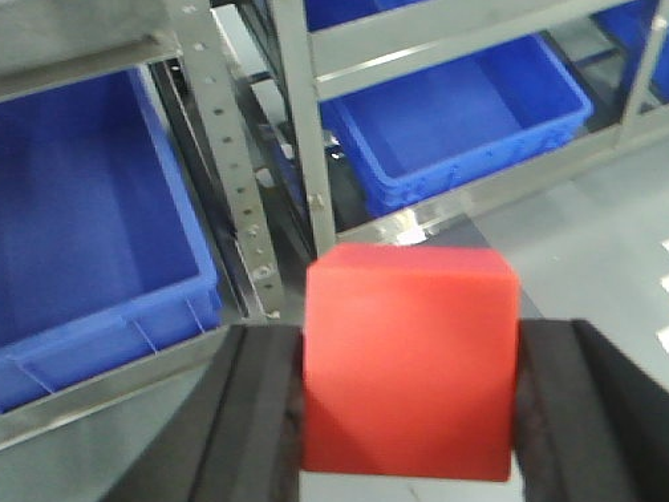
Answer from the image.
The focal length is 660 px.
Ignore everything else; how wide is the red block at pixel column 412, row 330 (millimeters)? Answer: 34 millimeters.
